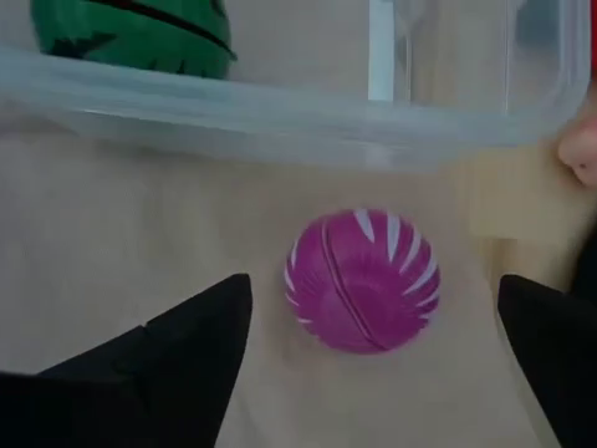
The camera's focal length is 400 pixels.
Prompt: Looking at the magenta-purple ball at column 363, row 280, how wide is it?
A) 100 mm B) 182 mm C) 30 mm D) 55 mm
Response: D

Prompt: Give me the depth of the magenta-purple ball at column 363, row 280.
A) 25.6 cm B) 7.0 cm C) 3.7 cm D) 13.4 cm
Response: D

